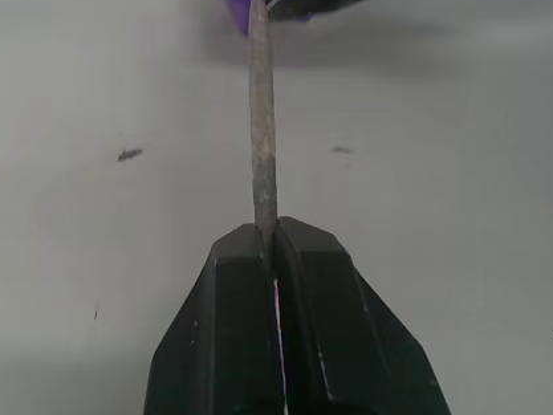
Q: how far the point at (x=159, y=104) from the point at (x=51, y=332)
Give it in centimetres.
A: about 7.4 centimetres
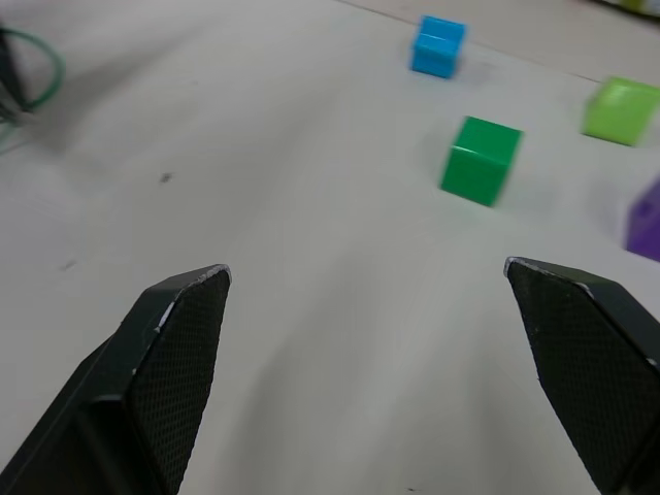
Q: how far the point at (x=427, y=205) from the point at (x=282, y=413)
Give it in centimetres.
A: about 12.4 centimetres
